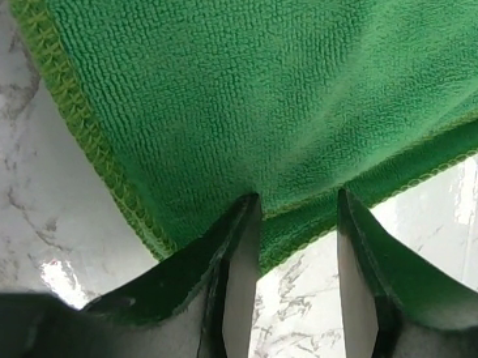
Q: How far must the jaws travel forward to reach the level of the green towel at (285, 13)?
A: 0.022 m.
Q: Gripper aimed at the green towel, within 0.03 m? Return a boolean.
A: False
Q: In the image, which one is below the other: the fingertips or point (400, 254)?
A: Point (400, 254).
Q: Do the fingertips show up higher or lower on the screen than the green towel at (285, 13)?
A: Lower.
